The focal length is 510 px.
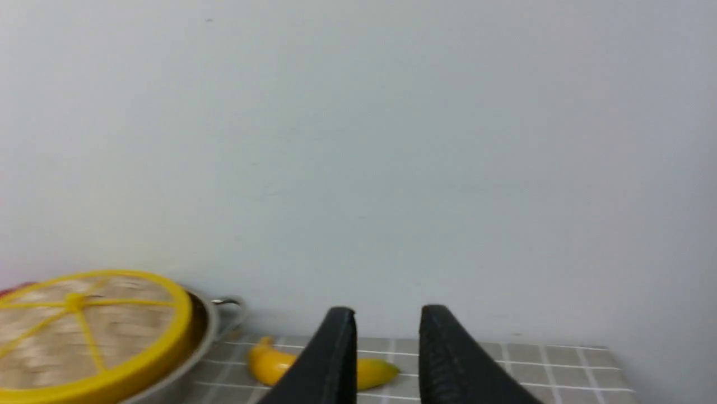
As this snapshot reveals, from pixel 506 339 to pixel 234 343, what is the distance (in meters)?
0.35

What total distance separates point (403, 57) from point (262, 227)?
25.9cm

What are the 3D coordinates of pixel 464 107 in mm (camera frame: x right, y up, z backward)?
(103, 112, -550)

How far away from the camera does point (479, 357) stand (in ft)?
0.30

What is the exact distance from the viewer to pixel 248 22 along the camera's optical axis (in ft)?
1.75

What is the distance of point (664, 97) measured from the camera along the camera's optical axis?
532mm

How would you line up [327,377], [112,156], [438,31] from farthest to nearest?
[112,156], [438,31], [327,377]

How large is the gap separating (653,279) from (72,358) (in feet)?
2.07

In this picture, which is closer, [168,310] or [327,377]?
[327,377]

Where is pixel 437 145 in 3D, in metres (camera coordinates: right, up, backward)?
(0.076, 0.074, -0.567)

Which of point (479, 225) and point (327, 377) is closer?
point (327, 377)

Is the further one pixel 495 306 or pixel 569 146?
pixel 495 306

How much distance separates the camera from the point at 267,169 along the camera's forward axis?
59.0 centimetres

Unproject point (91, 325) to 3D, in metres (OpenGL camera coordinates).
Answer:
(-0.273, -0.112, -0.500)

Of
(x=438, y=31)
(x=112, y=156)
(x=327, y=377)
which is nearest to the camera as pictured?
(x=327, y=377)

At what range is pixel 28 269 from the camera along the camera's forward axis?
25.49 inches

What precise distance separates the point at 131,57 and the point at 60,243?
255mm

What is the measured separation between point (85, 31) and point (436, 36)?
37.2 centimetres

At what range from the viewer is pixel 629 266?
0.61m

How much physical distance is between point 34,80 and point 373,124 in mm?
379

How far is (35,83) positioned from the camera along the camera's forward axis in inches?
22.25

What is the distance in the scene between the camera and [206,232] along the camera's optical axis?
0.62 meters

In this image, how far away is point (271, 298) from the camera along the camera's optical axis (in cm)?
65.1
